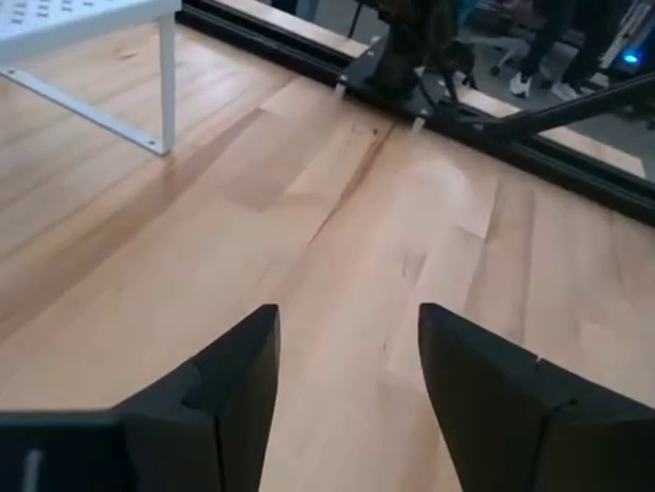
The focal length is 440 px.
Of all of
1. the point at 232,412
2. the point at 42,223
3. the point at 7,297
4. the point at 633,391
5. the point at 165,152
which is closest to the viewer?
the point at 232,412

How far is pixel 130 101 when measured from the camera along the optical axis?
45.6 cm

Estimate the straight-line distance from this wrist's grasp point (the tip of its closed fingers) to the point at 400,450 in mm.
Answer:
190

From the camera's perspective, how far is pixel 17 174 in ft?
1.130

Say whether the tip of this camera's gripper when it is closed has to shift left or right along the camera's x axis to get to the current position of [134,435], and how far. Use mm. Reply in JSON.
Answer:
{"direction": "left", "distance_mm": 23}

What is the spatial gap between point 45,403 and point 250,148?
29.6cm

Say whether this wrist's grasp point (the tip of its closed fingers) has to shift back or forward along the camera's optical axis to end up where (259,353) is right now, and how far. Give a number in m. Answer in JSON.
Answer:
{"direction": "back", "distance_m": 0.029}

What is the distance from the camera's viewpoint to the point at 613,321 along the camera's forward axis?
400 mm

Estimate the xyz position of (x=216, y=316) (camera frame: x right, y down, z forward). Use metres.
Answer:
(-0.076, 0.048, 0.298)

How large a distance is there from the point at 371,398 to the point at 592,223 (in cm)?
38.3

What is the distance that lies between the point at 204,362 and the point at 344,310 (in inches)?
10.26

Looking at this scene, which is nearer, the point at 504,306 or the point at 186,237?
the point at 186,237

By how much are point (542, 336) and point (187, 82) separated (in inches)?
17.97

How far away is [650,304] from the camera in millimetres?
435

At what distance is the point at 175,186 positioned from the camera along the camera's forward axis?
381 millimetres

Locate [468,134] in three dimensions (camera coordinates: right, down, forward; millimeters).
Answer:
(178, -141, 567)

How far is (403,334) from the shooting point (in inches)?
12.94

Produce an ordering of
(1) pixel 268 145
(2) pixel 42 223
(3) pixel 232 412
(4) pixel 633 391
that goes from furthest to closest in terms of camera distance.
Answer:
(1) pixel 268 145
(4) pixel 633 391
(2) pixel 42 223
(3) pixel 232 412

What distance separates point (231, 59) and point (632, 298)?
0.540m

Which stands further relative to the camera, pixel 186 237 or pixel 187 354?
pixel 186 237

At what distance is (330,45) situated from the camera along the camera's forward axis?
0.679m

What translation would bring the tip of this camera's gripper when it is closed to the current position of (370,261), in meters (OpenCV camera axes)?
(0.030, -0.007, 0.266)

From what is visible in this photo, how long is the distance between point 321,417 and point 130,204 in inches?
8.88

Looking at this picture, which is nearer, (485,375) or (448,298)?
(485,375)

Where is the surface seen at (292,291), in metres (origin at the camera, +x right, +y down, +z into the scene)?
(-0.026, 0.034, 0.331)

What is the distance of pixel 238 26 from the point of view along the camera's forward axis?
2.084 feet

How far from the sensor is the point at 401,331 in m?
0.330
